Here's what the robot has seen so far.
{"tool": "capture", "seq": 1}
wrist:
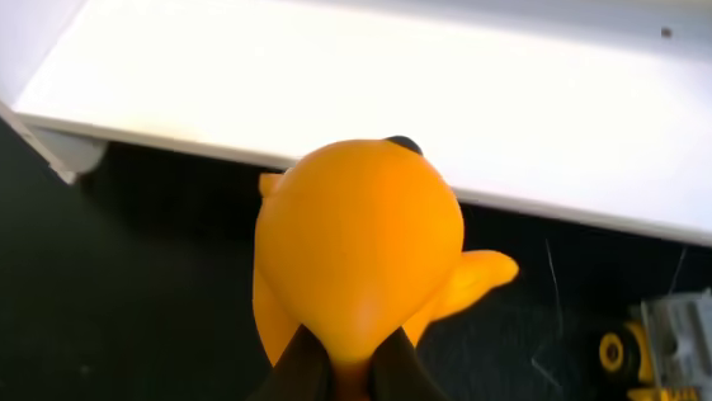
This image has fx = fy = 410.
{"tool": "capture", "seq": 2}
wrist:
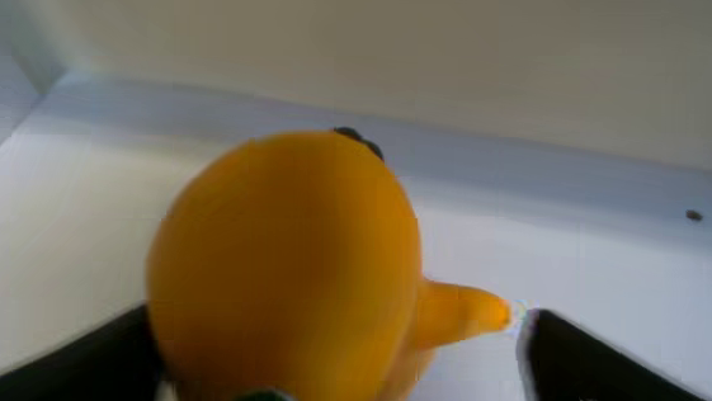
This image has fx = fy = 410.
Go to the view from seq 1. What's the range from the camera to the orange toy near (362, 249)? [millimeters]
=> 83mm
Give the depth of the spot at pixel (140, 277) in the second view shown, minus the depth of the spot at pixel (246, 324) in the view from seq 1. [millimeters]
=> -76mm
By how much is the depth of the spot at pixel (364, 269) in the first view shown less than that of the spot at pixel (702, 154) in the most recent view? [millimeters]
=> 169mm
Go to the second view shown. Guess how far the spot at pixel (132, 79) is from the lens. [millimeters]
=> 285mm
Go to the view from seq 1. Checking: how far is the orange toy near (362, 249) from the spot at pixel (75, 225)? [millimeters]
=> 310mm
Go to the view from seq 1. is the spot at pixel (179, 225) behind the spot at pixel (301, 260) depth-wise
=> yes
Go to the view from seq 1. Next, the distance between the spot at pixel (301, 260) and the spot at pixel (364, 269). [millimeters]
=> 13mm
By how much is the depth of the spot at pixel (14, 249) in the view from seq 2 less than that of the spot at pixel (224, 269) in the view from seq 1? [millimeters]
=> 88mm
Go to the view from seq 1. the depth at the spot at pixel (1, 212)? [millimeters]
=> 303mm
